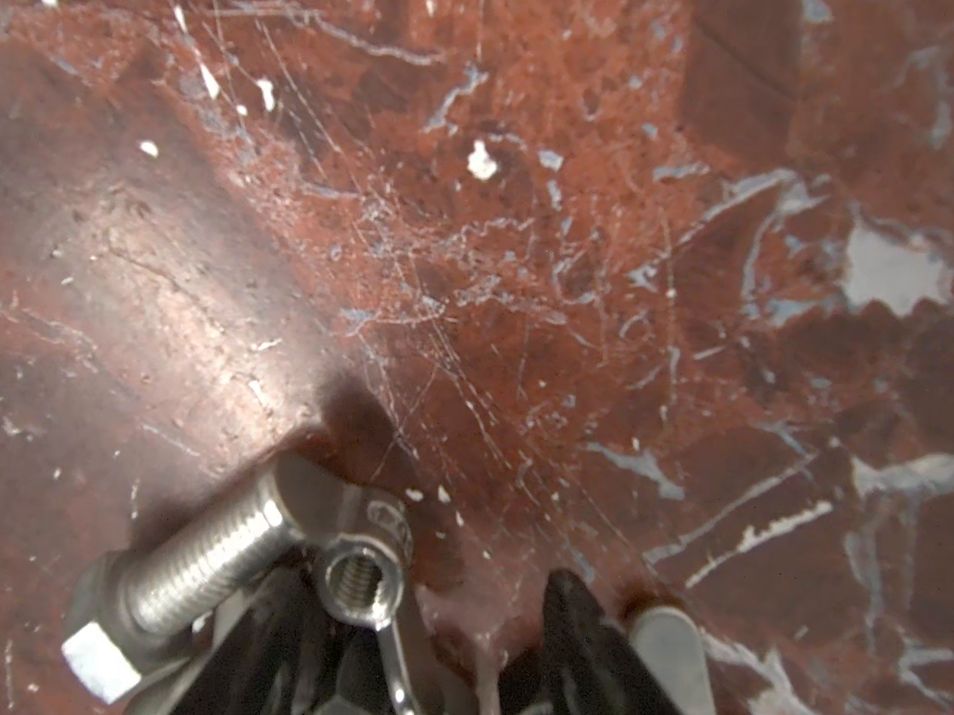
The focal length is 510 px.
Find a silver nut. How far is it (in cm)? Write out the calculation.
Location: (115, 658)
Endpoints: (75, 585), (156, 679)
Apparent span = √((156 - 75)² + (679 - 585)²) = 124 px
Real span ≈ 2.3 cm
Distance = focal length · real span / apparent span = 510 · 2.3 / 124 = 9.5 cm
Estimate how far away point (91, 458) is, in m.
0.11
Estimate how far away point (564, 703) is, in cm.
6.6
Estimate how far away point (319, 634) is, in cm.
7.8
